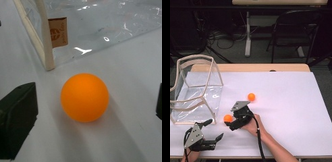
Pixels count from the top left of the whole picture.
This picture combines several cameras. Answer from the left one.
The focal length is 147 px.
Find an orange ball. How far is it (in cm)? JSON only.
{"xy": [83, 98], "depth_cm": 10.6}
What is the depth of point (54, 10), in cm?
23.8
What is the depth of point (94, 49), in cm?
18.4
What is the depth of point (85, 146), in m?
0.121
